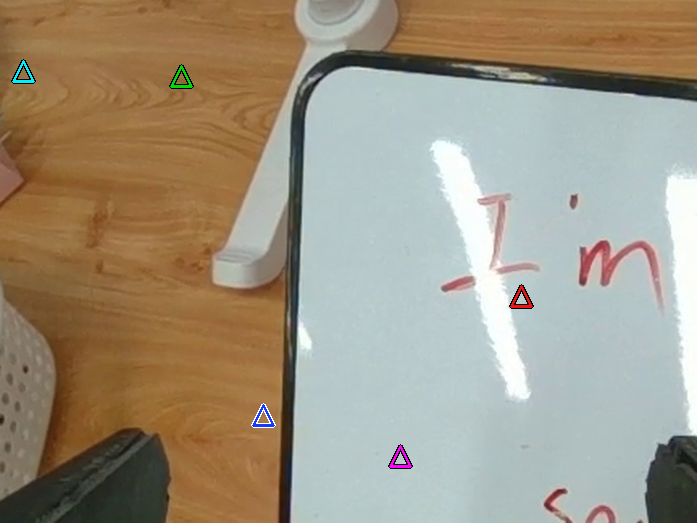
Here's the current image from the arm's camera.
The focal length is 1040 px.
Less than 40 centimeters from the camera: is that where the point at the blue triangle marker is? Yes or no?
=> No.
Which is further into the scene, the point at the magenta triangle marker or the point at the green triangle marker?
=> point at the green triangle marker
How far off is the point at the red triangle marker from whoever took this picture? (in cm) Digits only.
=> 34.0
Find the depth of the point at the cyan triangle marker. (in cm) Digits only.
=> 77.7
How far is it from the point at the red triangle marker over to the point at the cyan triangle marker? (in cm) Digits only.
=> 54.6
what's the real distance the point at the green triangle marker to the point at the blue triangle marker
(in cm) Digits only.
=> 26.0
